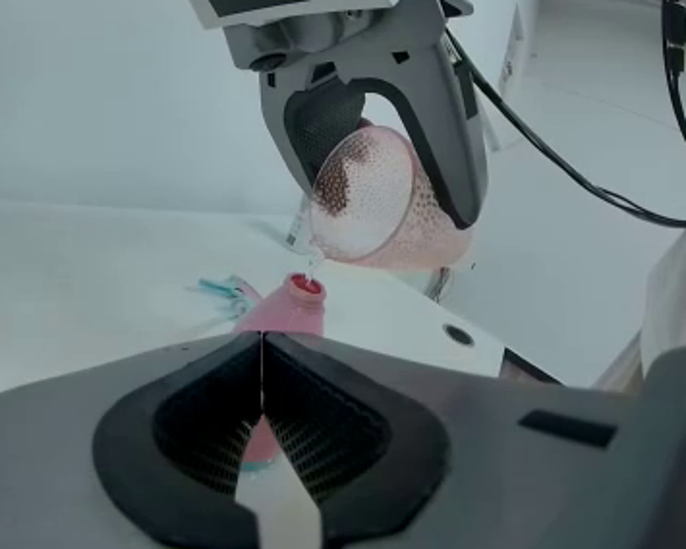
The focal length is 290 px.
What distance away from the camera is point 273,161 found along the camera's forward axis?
0.69m

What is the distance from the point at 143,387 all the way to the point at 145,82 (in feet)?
1.76

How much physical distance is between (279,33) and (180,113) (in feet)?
1.57

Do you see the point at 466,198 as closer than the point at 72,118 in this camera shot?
Yes

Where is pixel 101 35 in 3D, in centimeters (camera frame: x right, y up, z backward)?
(-36.5, 36.1, -24.7)

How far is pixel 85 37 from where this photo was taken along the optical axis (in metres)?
0.23

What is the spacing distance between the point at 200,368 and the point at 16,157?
1.729ft

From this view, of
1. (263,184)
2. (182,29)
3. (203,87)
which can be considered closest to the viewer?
(182,29)

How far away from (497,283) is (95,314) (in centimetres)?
258.6

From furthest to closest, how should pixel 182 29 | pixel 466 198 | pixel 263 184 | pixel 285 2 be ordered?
pixel 263 184 > pixel 182 29 > pixel 466 198 > pixel 285 2

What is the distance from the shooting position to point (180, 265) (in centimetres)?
37.7

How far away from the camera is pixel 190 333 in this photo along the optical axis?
0.29m

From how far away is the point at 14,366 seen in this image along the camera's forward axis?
0.14m

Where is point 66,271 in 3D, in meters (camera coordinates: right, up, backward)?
(-0.311, -0.018, -0.247)

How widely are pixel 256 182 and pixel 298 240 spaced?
21.4cm

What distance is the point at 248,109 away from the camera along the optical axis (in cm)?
54.6

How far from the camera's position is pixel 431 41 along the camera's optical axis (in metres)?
0.09

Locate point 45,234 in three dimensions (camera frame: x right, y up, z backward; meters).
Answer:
(-0.388, 0.027, -0.262)

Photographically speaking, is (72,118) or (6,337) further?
(72,118)

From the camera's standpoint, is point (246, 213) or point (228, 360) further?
point (246, 213)

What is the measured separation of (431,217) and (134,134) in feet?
1.71

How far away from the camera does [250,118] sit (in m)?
0.56

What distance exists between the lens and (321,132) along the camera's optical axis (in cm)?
16.5
